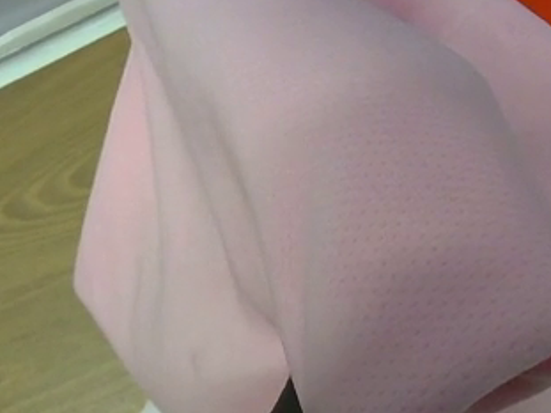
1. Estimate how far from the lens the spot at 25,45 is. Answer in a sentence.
Measured from the camera, the spot at 25,45 is 38.5 centimetres away.
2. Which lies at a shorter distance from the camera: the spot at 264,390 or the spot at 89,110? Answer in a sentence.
In the depth comparison of the spot at 264,390 and the spot at 89,110, the closer one is the spot at 264,390.
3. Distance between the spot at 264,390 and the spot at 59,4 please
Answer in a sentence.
The 3D distance between the spot at 264,390 and the spot at 59,4 comes to 28.5 centimetres.
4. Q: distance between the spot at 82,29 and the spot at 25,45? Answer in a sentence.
Measured in 3D, the distance from the spot at 82,29 to the spot at 25,45 is 3.2 centimetres.
